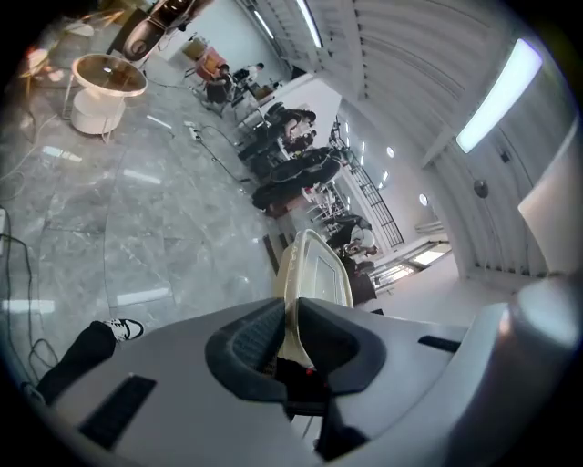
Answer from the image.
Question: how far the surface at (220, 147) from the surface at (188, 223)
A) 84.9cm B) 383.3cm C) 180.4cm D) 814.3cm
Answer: C

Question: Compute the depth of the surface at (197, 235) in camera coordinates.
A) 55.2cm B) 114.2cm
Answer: B

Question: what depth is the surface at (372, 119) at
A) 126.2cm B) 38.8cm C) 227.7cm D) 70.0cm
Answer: C

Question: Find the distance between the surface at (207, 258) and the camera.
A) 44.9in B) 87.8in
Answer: A

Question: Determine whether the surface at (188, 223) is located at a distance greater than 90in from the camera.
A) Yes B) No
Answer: B

